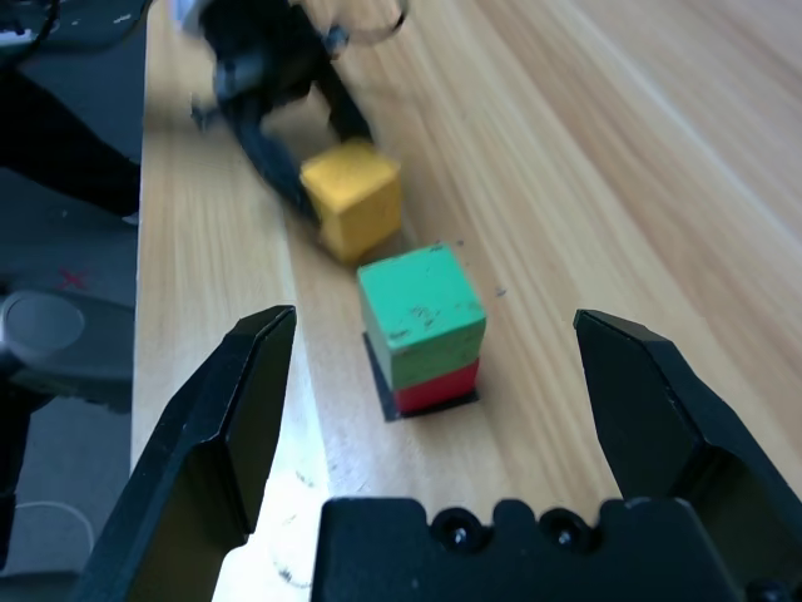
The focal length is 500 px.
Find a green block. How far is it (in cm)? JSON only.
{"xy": [424, 316], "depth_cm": 20.1}
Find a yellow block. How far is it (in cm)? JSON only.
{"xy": [352, 182], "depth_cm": 26.8}
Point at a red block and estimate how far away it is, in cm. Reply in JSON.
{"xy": [441, 389], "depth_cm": 23.7}
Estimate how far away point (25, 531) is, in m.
0.892
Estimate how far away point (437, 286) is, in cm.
21.0
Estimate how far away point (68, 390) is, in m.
0.427
